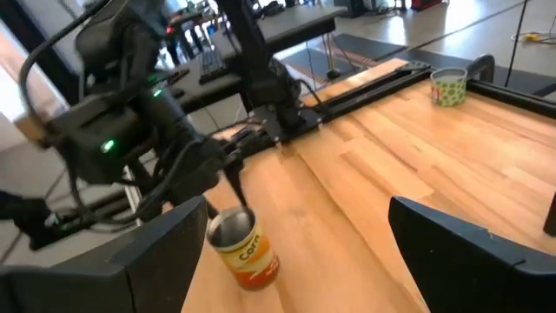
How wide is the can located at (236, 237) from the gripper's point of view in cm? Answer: 5.9
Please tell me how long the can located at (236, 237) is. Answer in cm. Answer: 11.2
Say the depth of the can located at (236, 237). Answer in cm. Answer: 33.7
